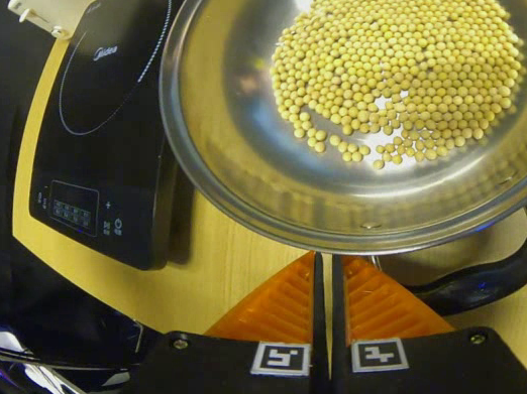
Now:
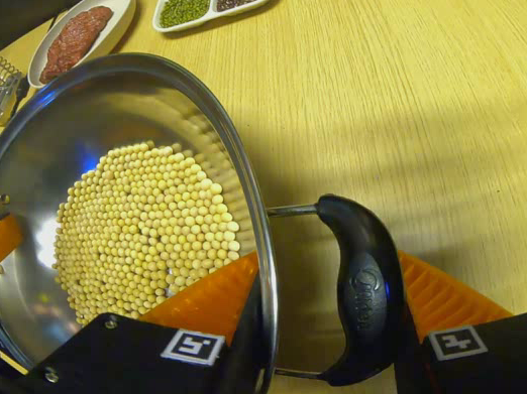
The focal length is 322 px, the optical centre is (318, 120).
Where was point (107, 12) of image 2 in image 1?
out of view
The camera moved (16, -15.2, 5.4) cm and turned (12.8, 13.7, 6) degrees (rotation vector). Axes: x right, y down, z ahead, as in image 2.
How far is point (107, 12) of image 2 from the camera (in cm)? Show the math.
In image 1: out of view, so can't triangulate
Depth ≈ 40.5 cm
